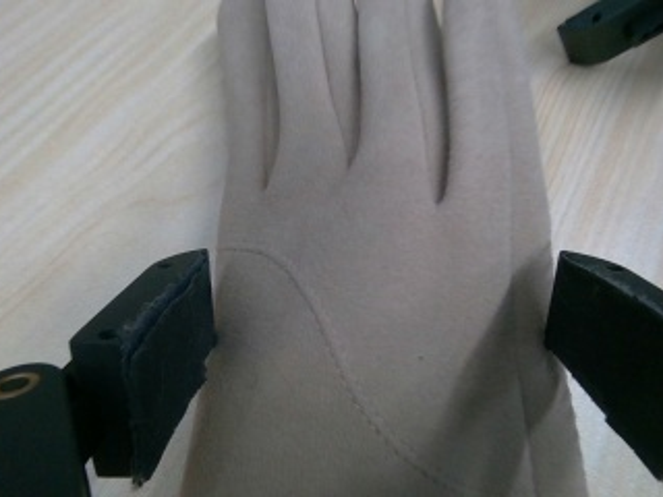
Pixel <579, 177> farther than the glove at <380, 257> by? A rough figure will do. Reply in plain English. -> Measured from the camera, pixel <579, 177> sits behind the glove at <380, 257> by 4 centimetres.
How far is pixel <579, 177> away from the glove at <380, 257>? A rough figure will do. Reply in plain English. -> The straight-line distance between pixel <579, 177> and the glove at <380, 257> is 9 centimetres.
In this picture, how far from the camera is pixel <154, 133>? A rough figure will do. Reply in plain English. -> From the look of it, pixel <154, 133> is 15 centimetres from the camera.
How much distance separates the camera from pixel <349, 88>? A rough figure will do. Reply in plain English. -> The range from the camera to pixel <349, 88> is 15 centimetres.
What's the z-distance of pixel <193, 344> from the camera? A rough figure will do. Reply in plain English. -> Seen from the camera, pixel <193, 344> lies at a depth of 9 centimetres.
